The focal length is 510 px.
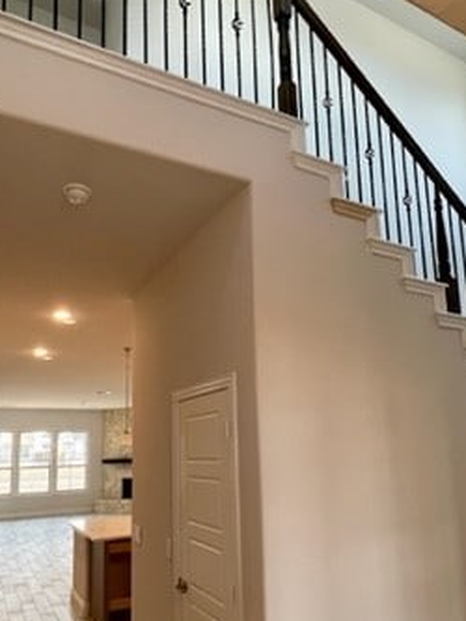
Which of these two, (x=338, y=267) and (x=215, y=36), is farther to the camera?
(x=215, y=36)

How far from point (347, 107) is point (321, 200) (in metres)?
3.28

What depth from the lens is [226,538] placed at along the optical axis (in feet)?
7.87

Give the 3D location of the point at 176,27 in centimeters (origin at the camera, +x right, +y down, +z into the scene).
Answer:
(-57, -277, 549)

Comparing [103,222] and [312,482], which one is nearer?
[312,482]

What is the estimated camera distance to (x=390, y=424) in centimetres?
264

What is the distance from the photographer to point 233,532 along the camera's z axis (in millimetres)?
2321

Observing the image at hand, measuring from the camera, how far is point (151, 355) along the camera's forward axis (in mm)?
3691

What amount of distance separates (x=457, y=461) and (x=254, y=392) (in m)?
1.41

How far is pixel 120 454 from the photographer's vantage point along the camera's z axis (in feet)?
43.6

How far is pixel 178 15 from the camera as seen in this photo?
556 centimetres

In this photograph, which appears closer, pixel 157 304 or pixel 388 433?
pixel 388 433

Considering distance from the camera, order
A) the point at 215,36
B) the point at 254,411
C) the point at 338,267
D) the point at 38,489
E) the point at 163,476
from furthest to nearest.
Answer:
the point at 38,489, the point at 215,36, the point at 163,476, the point at 338,267, the point at 254,411

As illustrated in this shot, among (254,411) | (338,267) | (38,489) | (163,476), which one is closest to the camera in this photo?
(254,411)

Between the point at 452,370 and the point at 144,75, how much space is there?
7.44 feet

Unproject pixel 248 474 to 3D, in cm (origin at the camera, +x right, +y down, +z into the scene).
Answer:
(7, 77, 226)

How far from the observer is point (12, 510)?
12.1 meters

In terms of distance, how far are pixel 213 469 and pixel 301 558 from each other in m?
0.67

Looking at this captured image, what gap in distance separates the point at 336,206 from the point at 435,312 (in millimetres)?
876

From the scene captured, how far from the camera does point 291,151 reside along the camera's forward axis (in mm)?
2763

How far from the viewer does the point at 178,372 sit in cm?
319

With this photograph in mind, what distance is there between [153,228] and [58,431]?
456 inches

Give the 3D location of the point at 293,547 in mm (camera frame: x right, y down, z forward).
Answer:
(274, 1080, 2168)
